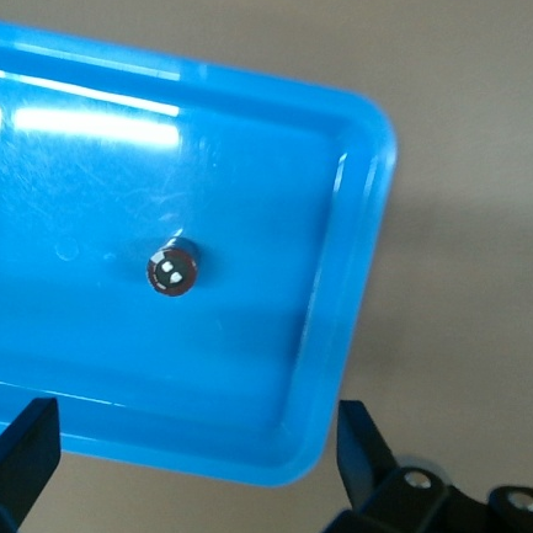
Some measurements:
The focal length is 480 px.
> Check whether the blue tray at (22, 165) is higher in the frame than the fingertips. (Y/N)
Y
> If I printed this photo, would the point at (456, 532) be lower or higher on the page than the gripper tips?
lower
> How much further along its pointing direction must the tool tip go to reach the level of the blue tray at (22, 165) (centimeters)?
approx. 16.3 cm
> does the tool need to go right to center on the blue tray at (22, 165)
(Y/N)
N
